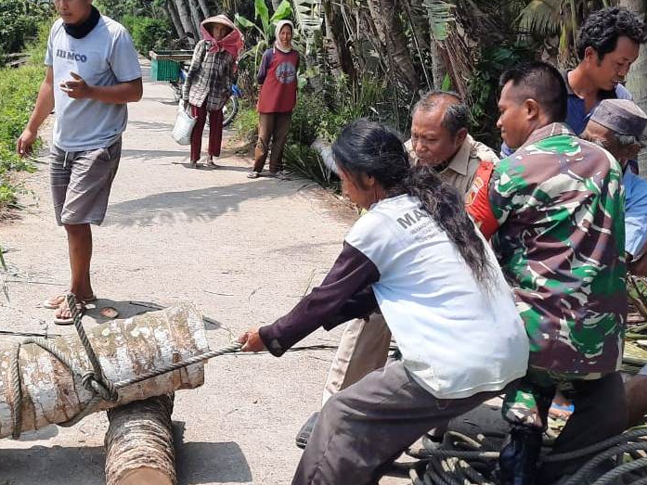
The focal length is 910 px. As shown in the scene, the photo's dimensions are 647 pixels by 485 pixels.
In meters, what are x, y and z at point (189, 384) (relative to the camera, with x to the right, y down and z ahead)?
(-0.56, 0.60, 3.80)

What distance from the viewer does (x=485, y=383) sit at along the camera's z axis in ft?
9.91

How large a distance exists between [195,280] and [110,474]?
308 cm

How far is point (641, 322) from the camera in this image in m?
5.15

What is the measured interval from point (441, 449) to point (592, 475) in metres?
0.56

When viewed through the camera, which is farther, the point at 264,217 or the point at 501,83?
the point at 264,217

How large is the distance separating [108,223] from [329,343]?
3303 mm

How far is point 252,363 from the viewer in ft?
16.3

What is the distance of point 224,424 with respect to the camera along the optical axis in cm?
424

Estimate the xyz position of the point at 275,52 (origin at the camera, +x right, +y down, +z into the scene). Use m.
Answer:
(-0.53, -2.04, 9.87)

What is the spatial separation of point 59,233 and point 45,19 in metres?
23.6

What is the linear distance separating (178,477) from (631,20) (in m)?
2.72

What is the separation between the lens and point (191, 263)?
6781 mm

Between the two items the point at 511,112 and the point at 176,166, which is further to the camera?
the point at 176,166

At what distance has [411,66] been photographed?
9945 millimetres

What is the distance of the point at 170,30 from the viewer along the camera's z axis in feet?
101

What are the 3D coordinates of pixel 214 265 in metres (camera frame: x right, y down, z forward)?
(-0.81, 0.17, 6.77)

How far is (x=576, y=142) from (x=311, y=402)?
1949 millimetres

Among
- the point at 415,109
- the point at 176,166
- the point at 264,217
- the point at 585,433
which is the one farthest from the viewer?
the point at 176,166

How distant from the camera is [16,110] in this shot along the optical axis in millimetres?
12970

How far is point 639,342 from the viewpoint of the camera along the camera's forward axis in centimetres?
487

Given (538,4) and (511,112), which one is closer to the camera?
(511,112)

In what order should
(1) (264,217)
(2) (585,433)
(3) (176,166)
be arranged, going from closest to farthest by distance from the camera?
(2) (585,433), (1) (264,217), (3) (176,166)
